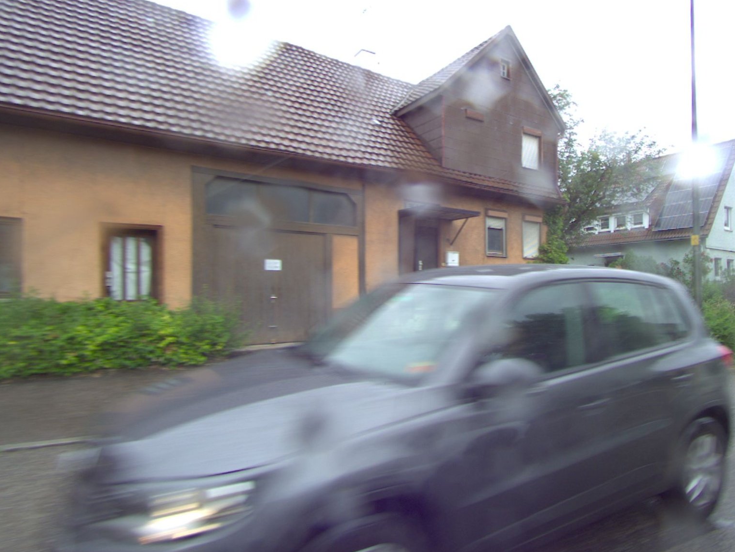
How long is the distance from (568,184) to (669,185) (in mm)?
8096

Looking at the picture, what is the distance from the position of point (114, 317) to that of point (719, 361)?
802 cm

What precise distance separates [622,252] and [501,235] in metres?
12.4

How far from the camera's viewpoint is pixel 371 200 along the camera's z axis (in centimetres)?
1162

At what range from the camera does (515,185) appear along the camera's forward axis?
1395 centimetres

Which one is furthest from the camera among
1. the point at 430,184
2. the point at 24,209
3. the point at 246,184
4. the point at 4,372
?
the point at 430,184

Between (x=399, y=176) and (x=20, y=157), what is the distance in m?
7.37

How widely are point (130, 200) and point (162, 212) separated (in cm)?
54

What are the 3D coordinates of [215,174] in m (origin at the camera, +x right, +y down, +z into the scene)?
(-3.04, -1.97, 9.86)

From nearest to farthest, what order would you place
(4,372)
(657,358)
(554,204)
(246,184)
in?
(657,358)
(4,372)
(246,184)
(554,204)

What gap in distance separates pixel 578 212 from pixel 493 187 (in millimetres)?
5751

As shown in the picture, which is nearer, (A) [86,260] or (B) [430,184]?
(A) [86,260]

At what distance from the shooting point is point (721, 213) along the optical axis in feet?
71.7

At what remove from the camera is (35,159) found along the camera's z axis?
831 cm

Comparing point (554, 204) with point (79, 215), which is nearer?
point (79, 215)

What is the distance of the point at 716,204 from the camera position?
21.5m

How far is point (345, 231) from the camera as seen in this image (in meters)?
11.3

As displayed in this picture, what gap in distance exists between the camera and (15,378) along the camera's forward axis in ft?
22.3

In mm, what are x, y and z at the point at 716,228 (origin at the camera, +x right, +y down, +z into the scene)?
(16554, -2161, 21351)

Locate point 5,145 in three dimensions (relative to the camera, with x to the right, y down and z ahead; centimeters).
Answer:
(-579, -201, 814)

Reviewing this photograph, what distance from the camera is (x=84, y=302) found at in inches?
326

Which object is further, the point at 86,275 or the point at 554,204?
the point at 554,204

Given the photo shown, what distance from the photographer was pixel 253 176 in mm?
10140
